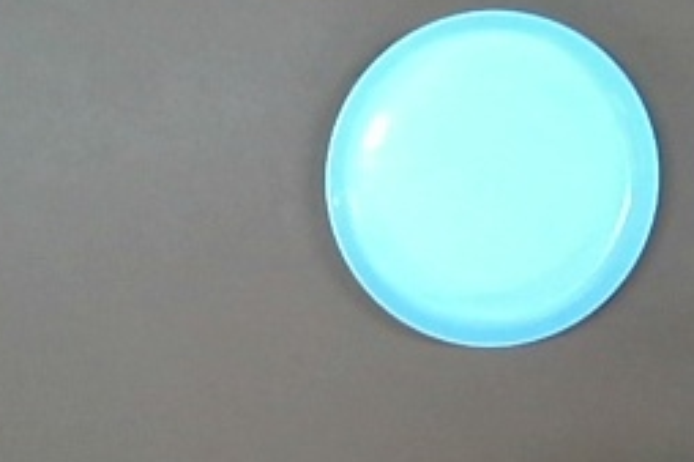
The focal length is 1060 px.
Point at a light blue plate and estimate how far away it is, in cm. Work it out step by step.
Position in the image: (490, 173)
Endpoints: (491, 12), (491, 345)
Span in the image = 345 - 12 = 333 px
Real span ~ 18.5 cm
Depth = focal length * real span / span in the image = 1060 * 18.5 / 333 = 58.9 cm
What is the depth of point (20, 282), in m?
0.635
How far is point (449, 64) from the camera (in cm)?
58.8
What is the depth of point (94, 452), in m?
0.650
